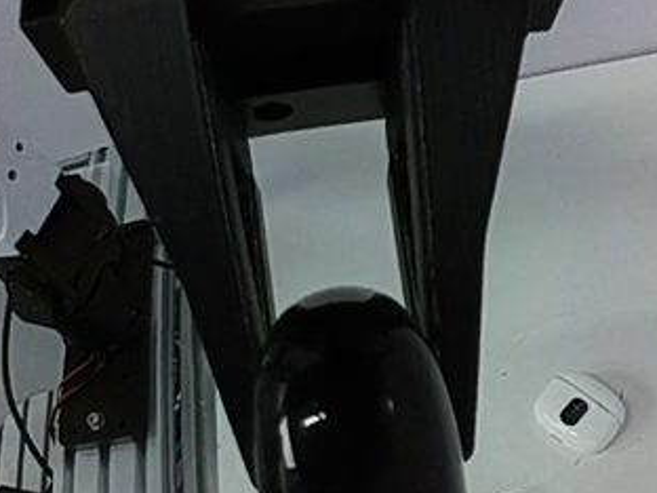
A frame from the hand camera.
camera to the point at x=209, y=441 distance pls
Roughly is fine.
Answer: 49cm.
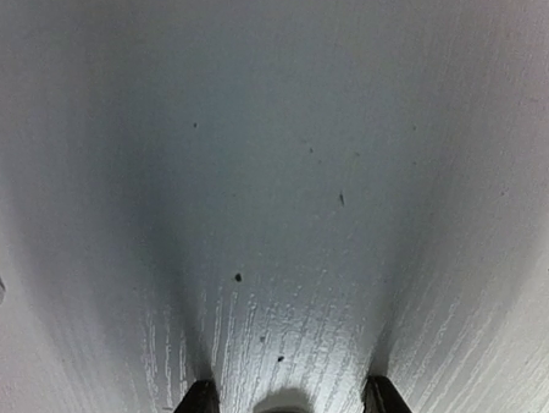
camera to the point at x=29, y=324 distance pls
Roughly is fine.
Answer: 9cm.
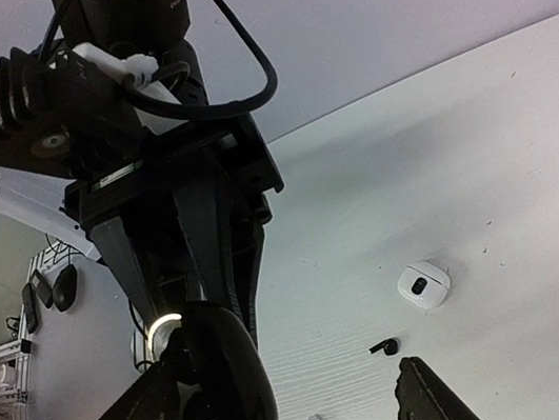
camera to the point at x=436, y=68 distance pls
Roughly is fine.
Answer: 52cm.
